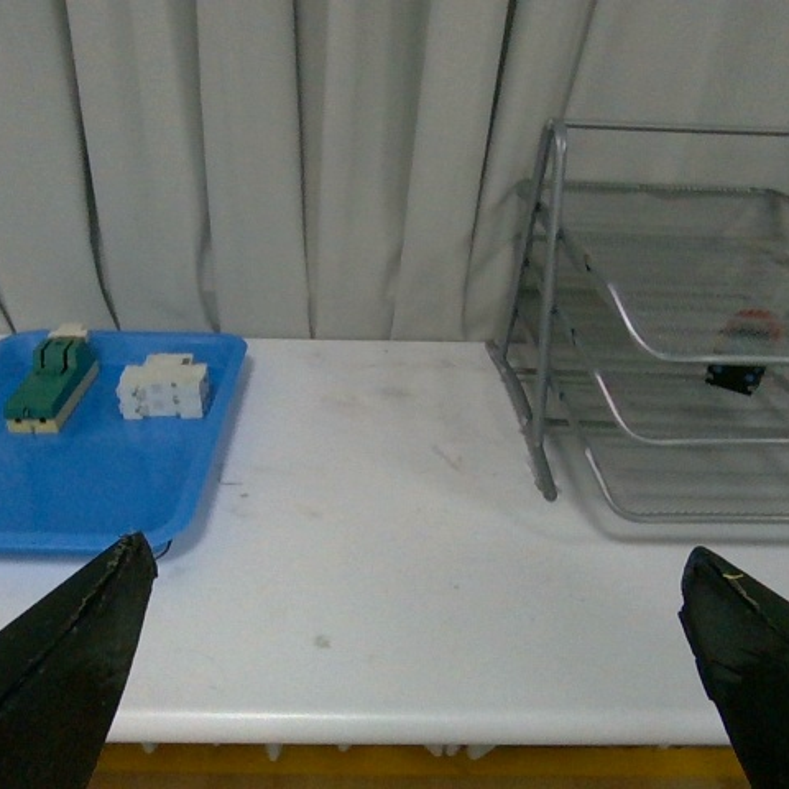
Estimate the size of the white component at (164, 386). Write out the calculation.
Real size ≈ 8.1 cm
Edges: (119, 386), (207, 386)
Size in pixels = 207 − 119 = 88 px
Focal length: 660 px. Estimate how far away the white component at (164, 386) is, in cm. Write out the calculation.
Depth = focal length × real size ÷ size in pixels = 660 × 8.1 ÷ 88 = 60.8 cm
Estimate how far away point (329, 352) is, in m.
0.748
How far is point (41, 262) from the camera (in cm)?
70.0
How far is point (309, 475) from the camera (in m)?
0.547
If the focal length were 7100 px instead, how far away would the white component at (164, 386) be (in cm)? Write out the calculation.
Depth = focal length × real size ÷ size in pixels = 7100 × 8.1 ÷ 88 = 653.5 cm
